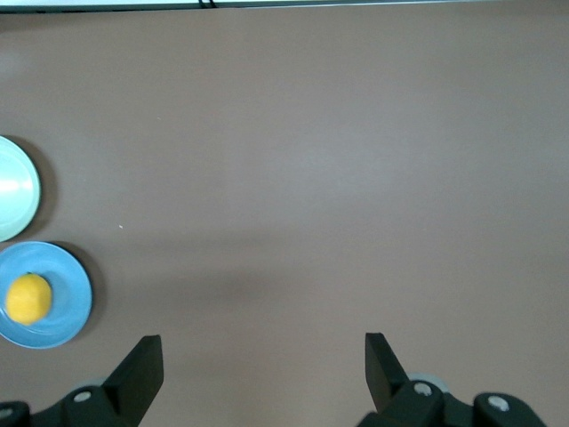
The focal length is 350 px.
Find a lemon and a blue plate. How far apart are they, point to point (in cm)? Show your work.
Lemon: pixel (28, 297), depth ≈ 58.4 cm
Blue plate: pixel (68, 311), depth ≈ 63.8 cm
Difference in the image plane ≈ 5.3 cm
Depth difference = 63.8 - 58.4 = 5.4 cm
Total distance = √(difference in the image plane² + depth difference²) = √(5.3² + 5.4²) = 7.6 cm
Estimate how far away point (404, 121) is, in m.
0.616
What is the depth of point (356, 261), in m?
0.634
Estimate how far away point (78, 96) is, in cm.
62.0
